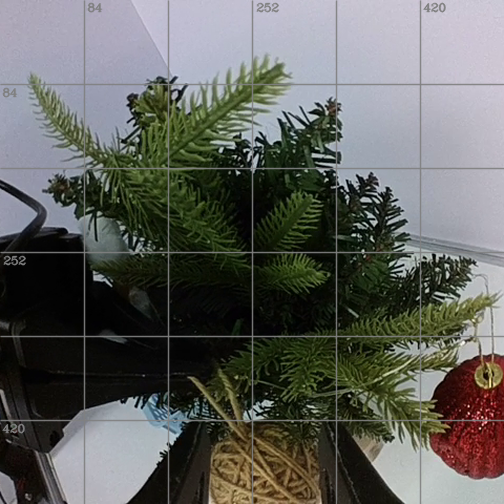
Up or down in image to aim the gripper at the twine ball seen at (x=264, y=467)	down
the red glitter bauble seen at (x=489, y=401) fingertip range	9.7 cm
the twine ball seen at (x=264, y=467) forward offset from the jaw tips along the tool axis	1.6 cm
